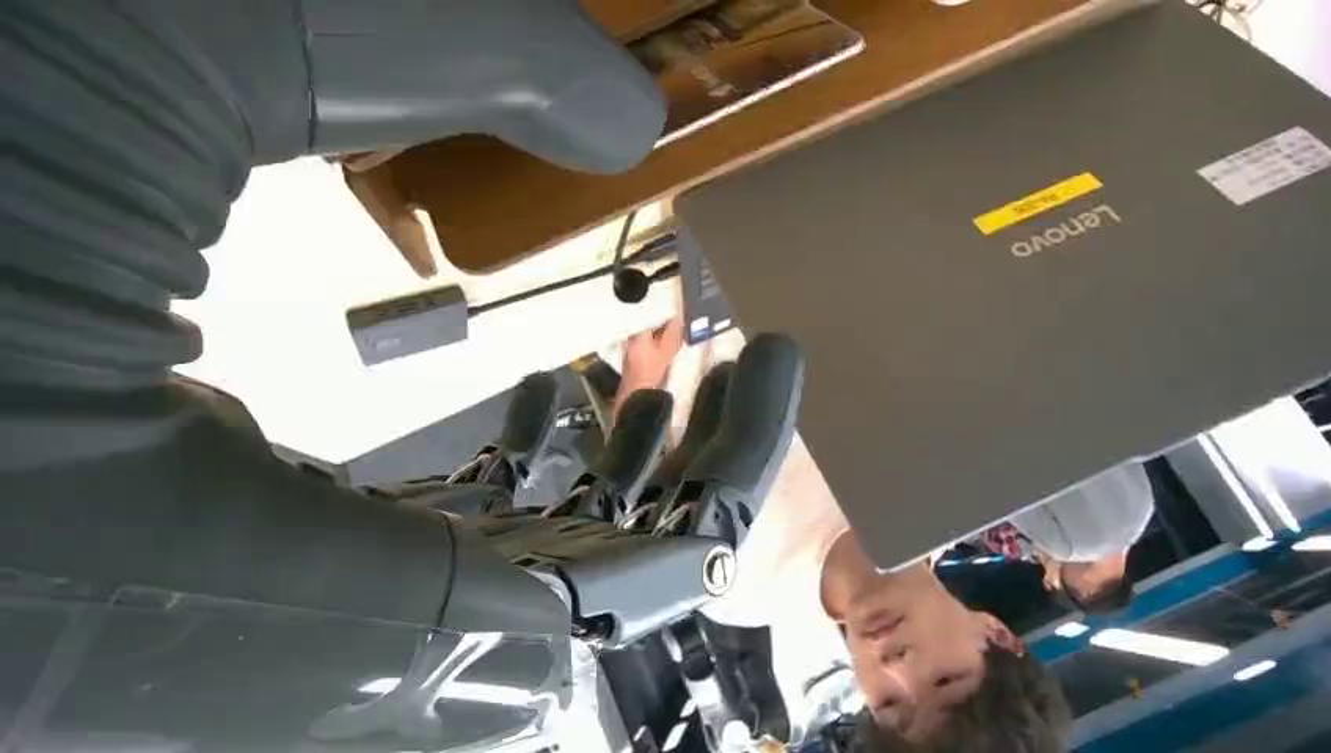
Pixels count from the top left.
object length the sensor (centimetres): 7.0
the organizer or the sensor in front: organizer
